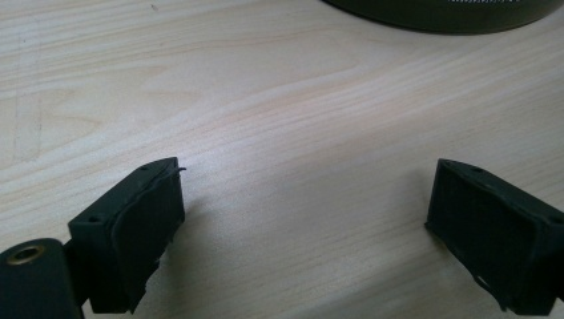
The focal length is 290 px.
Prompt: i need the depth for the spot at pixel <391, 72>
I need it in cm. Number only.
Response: 13.5

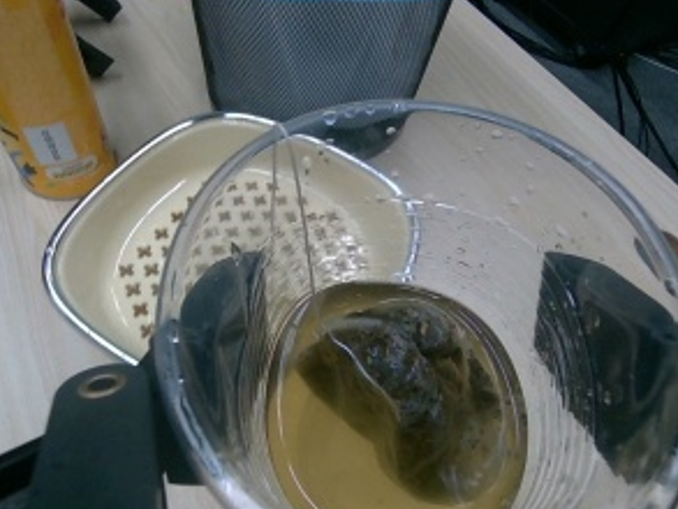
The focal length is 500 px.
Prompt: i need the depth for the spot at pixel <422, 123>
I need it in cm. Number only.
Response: 11.6

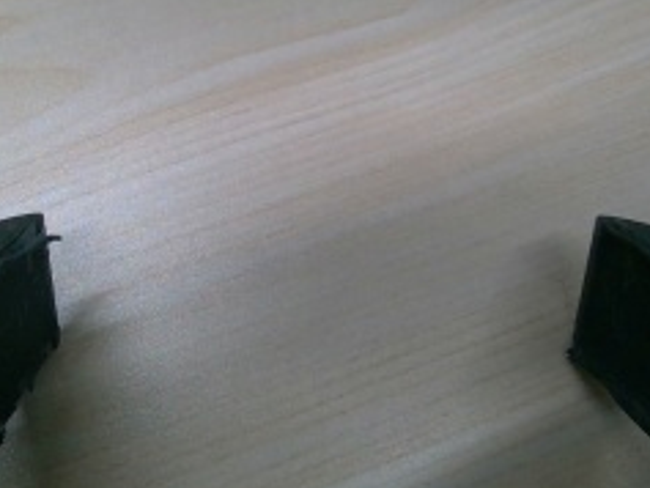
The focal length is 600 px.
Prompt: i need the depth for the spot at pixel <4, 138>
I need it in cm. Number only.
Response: 11.4

